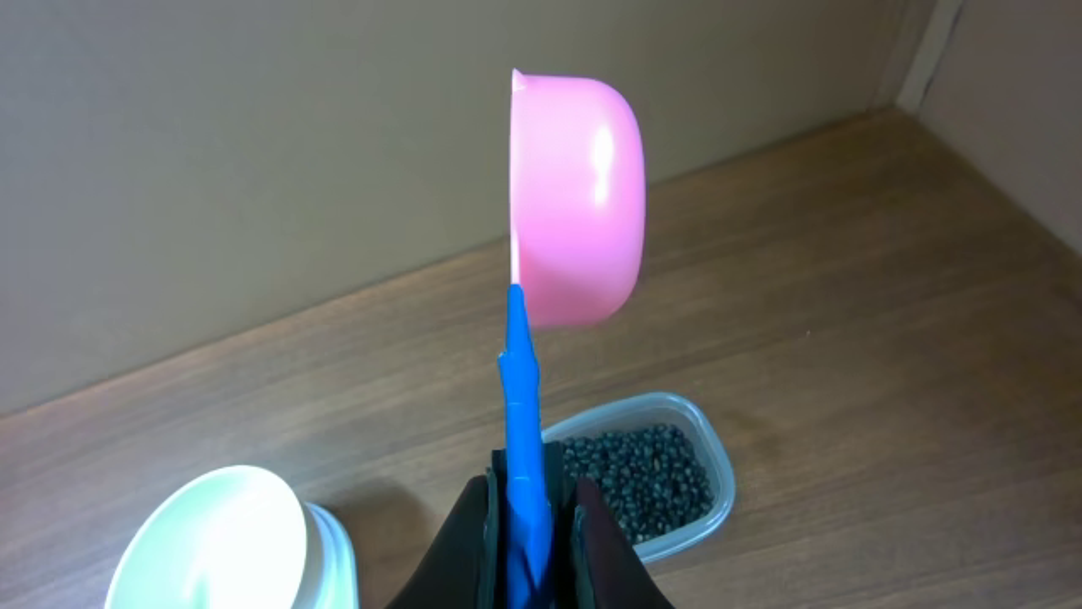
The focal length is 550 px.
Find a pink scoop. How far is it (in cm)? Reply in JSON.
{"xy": [577, 144], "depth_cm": 13.5}
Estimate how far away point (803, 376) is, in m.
0.512
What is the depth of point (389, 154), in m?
0.558
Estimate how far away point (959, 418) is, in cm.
46.3
